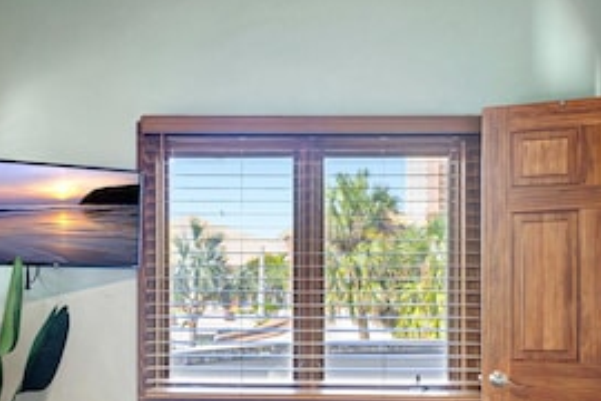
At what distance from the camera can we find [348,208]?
3.17 m

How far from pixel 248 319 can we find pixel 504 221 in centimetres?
121

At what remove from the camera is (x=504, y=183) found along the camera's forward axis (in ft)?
9.85

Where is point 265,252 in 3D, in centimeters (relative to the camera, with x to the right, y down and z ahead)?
(-17, 26, 310)

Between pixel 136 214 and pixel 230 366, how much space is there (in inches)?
32.7

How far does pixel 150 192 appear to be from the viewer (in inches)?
120

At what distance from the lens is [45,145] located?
3.05m

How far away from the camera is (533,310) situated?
289 centimetres

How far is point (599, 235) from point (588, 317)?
0.34 metres

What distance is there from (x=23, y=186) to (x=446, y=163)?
193 centimetres

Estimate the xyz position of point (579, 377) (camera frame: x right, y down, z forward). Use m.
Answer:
(1.15, 0.75, 2.80)

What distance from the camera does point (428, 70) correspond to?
10.8 ft

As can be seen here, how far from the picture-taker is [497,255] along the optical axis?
116 inches

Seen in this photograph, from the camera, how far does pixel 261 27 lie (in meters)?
3.25

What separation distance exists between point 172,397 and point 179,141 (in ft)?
3.95

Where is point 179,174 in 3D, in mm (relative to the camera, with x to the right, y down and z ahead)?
(-584, -111, 3119)

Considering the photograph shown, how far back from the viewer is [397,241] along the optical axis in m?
3.17

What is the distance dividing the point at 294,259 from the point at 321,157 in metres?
0.50
